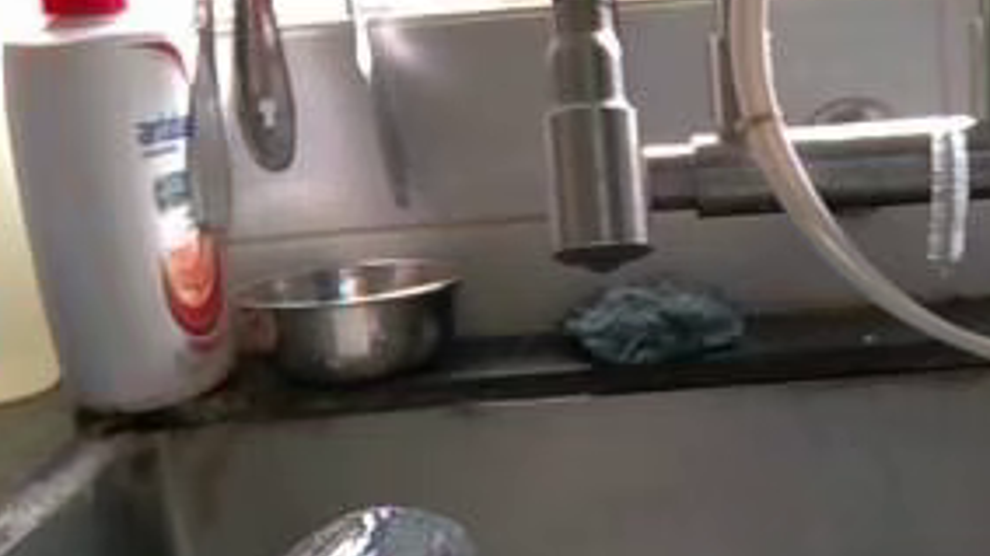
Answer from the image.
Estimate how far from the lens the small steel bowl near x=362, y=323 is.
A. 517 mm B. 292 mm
A

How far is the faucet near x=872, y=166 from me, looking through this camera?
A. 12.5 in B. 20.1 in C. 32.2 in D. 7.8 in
B

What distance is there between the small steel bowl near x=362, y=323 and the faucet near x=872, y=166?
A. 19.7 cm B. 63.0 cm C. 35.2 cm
A

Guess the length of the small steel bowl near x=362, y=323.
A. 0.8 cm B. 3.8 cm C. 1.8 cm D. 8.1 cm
D

